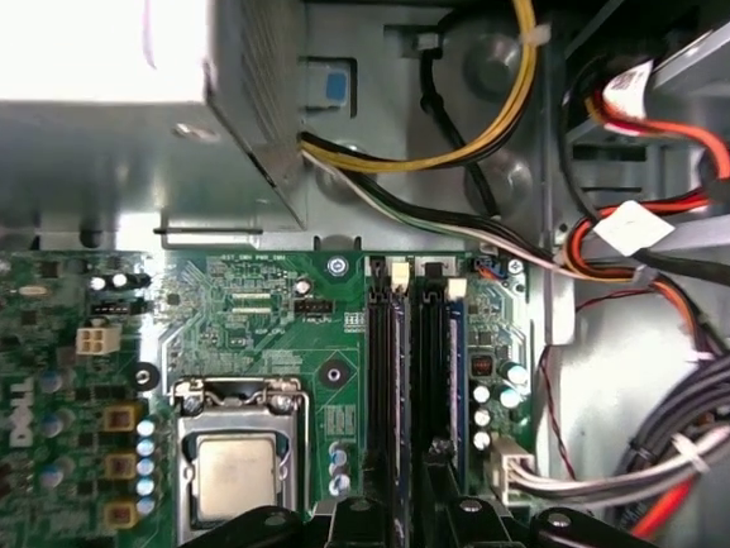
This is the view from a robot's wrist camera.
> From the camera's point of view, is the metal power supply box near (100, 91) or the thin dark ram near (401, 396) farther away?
The thin dark ram.
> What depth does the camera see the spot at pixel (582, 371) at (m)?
0.222 metres.
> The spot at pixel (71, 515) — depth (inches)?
7.7 inches.
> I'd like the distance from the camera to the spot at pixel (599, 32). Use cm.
18.5 centimetres.
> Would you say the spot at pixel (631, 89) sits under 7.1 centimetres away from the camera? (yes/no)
No.
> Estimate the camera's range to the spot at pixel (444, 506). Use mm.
109 millimetres.
